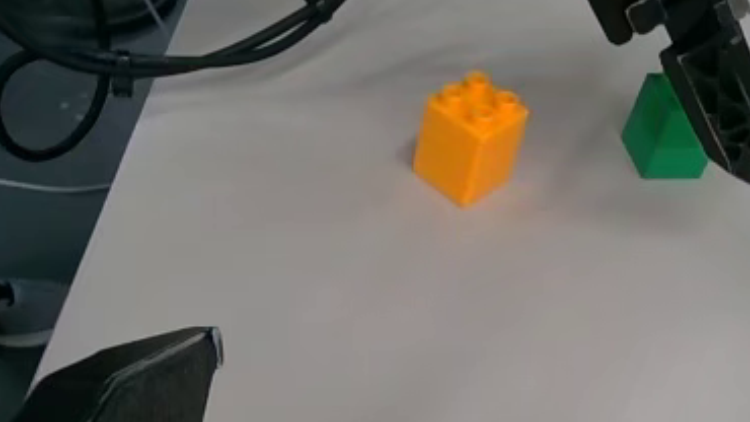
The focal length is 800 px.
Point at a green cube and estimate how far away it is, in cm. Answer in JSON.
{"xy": [659, 141], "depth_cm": 34.8}
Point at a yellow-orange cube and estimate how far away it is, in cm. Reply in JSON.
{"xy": [471, 134], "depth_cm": 31.1}
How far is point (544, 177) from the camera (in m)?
0.354
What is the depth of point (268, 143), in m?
0.342
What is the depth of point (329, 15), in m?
0.371
